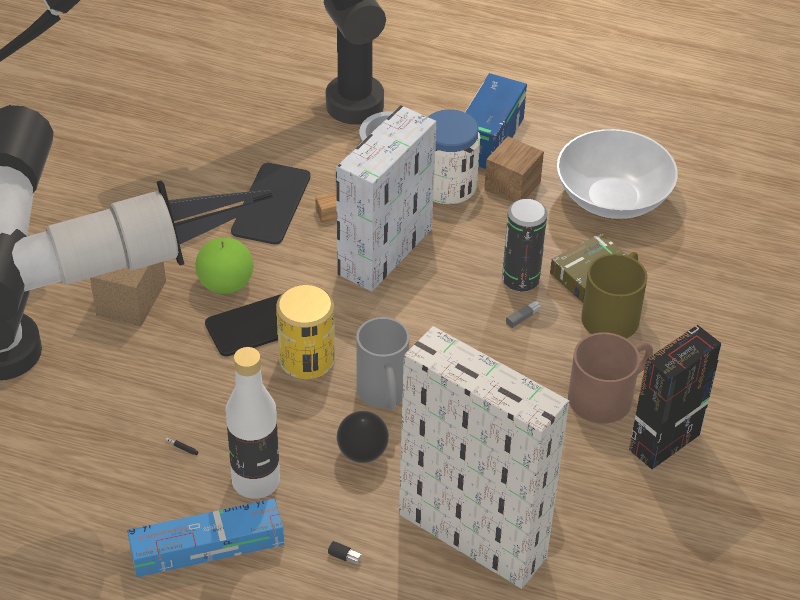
Operator: Give the depth of the mug near (614, 294) relative to the camera.
Robot: approximately 2.20 m
Operator: Give the depth of the spot at pixel (377, 416) relative to the camera.
Robot: approximately 2.09 m
Operator: Give the depth of the box near (497, 112) relative to the camera.
Robot: approximately 2.48 m
Operator: Give the depth of the spot at pixel (365, 538) relative to the camera.
Robot: approximately 2.03 m
Operator: Give the depth of the spot at pixel (179, 563) relative to the camera.
Robot: approximately 1.99 m
Operator: Give the depth of the spot at pixel (31, 321) relative to the camera.
Robot: approximately 2.22 m
